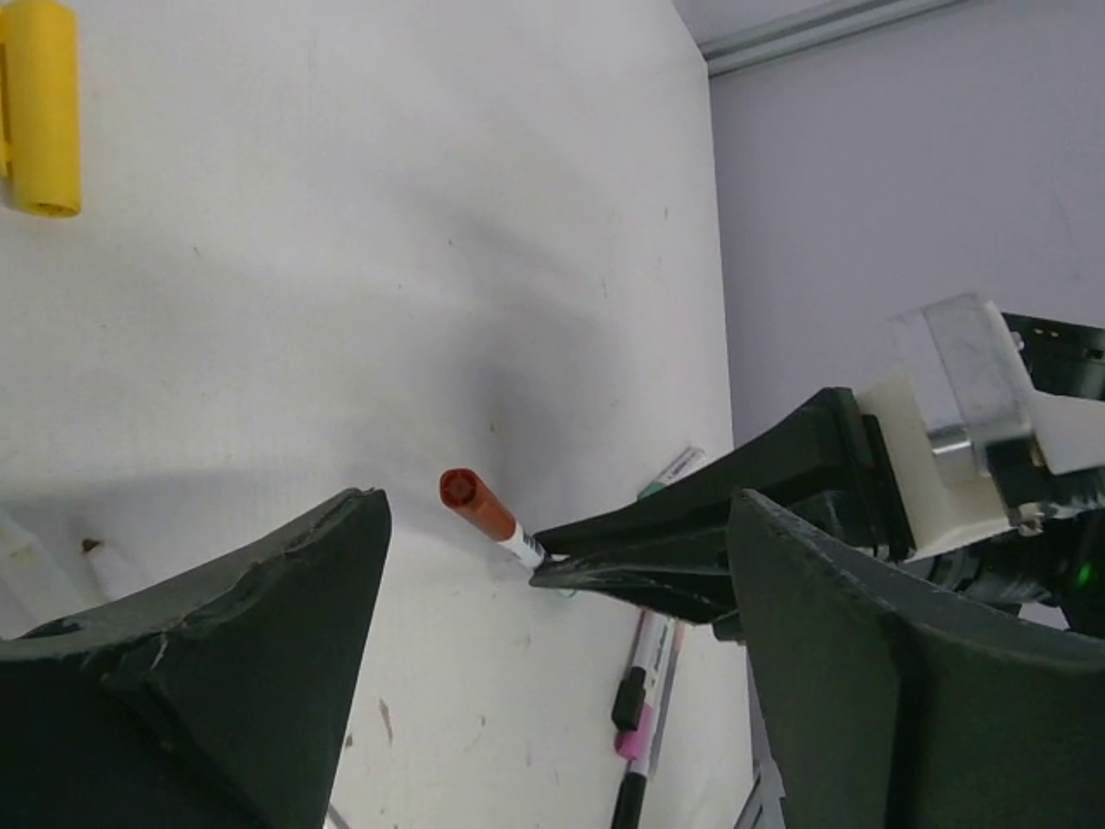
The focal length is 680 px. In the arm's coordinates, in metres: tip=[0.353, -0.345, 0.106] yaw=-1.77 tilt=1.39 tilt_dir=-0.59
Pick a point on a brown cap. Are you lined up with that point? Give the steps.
Brown cap: pixel (467, 493)
Spot straight below the gripper: (283, 519)
Error right in the picture ≈ 0.027 m
Error up in the picture ≈ 0.009 m
Picture right, in the arm's axes = (cos(yaw), sin(yaw)) = (cos(-1.77), sin(-1.77)) = (-0.198, -0.980)
Picture up, in the arm's axes = (-sin(yaw), cos(yaw)) = (0.980, -0.198)
Move = error right · picture right + error up · picture up = 0.027 · (-0.198, -0.980) + 0.009 · (0.980, -0.198) = (0.003, -0.028) m
Goal = tip + move = (0.353, -0.345) + (0.003, -0.028) = (0.356, -0.373) m
Length of the move = √(0.003² + (-0.028)²) = 0.028 m
Lined up (within 0.02 m)? 0.028 ≥ 0.02, so no
